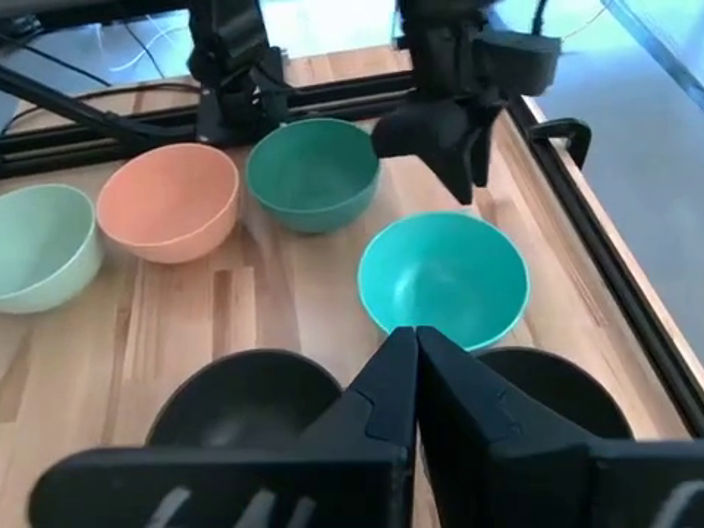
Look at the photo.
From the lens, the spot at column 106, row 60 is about 241.0 cm away.
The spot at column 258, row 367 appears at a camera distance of 38.7 cm.
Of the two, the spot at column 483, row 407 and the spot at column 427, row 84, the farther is the spot at column 427, row 84.
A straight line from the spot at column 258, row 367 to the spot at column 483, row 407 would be 34.0 cm long.
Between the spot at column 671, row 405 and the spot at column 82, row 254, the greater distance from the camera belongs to the spot at column 82, row 254.
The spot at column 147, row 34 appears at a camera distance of 239.7 cm.
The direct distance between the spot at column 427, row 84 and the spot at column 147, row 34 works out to 251.1 cm.
